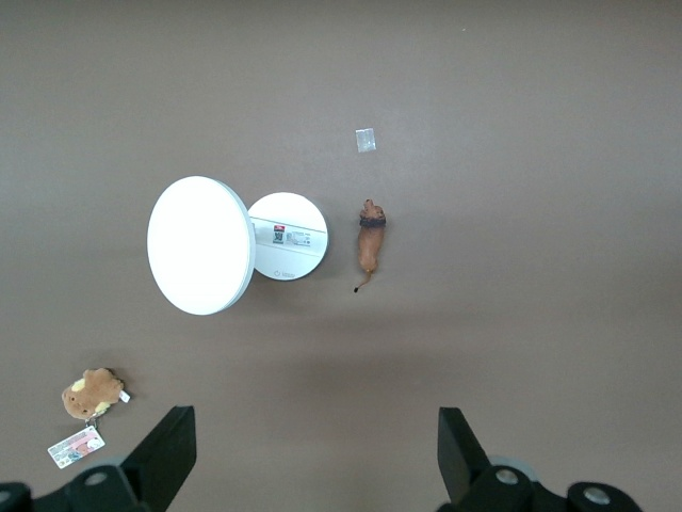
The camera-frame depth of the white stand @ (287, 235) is 55.4 cm.
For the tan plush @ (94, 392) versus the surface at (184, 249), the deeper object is the tan plush @ (94, 392).
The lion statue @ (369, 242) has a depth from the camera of 52.1 cm.
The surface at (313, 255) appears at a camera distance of 55.3 cm.
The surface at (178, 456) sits 13.6 cm from the camera.
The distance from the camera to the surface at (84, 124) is 57.8 cm.
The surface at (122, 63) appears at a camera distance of 56.7 cm.
